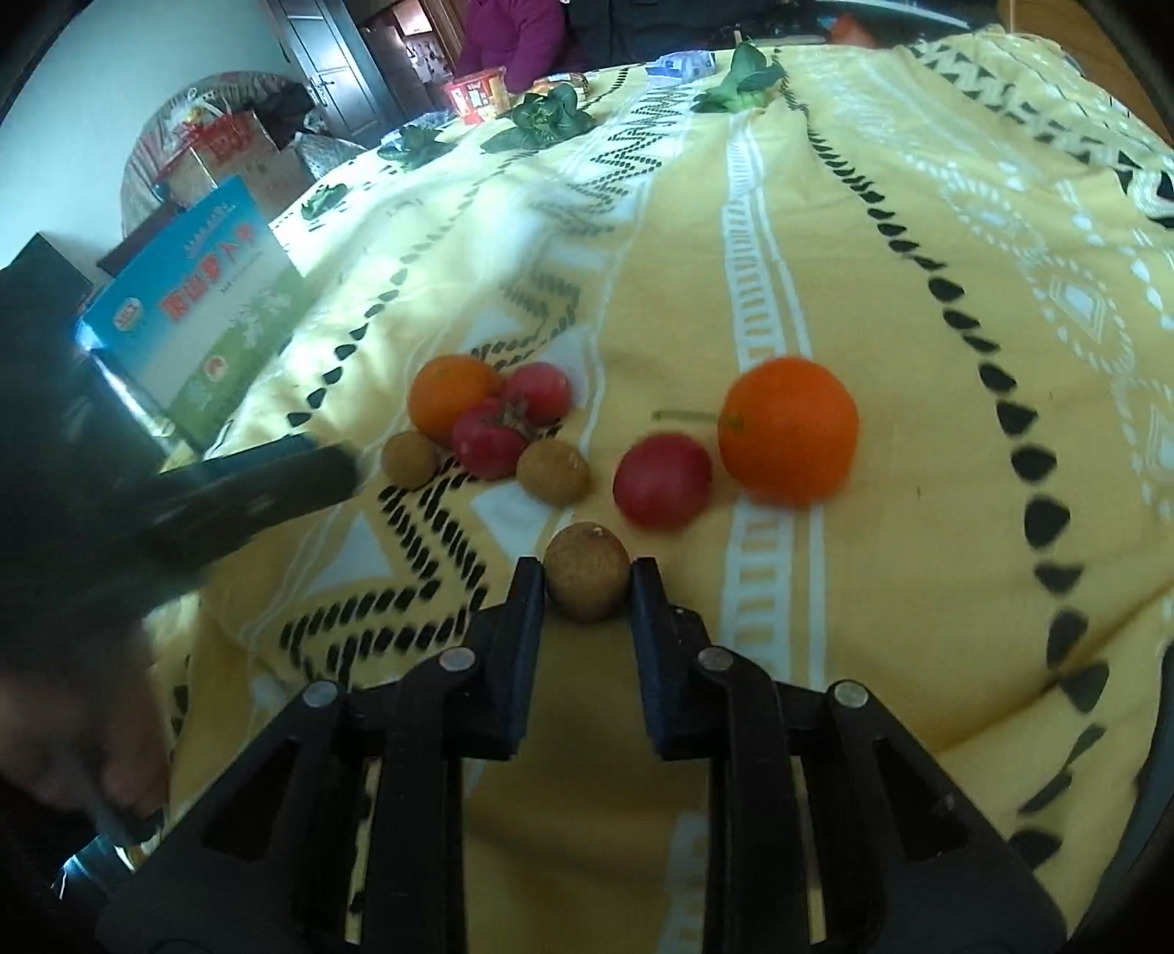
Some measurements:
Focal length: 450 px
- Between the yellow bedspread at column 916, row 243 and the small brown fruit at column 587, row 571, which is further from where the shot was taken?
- the yellow bedspread
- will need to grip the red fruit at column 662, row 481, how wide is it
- ~2.8cm
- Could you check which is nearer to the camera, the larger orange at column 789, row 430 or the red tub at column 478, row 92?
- the larger orange
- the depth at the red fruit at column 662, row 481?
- ~12.1cm
